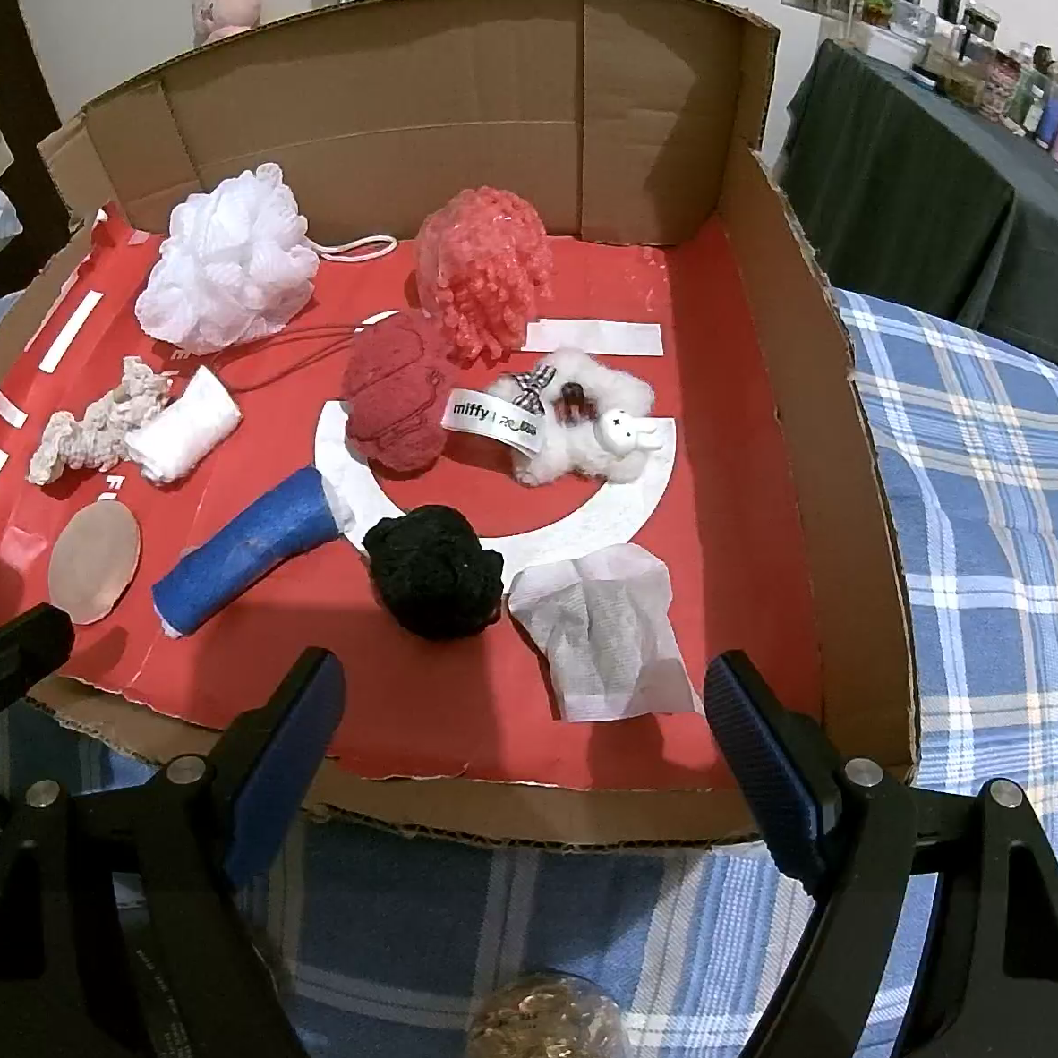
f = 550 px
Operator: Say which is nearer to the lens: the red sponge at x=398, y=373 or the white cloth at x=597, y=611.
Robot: Between the red sponge at x=398, y=373 and the white cloth at x=597, y=611, the one more in the foreground is the white cloth.
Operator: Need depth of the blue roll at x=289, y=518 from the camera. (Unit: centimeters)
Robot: In this image, the depth of the blue roll at x=289, y=518 is roughly 16.7 centimeters.
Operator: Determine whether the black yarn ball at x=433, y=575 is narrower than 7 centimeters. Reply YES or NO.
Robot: YES
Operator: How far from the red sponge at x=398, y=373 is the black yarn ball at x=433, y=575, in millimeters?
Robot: Taking depth into account, the black yarn ball at x=433, y=575 and the red sponge at x=398, y=373 are 73 millimeters apart.
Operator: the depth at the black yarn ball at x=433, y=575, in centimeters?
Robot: The range from the camera to the black yarn ball at x=433, y=575 is 14.5 centimeters.
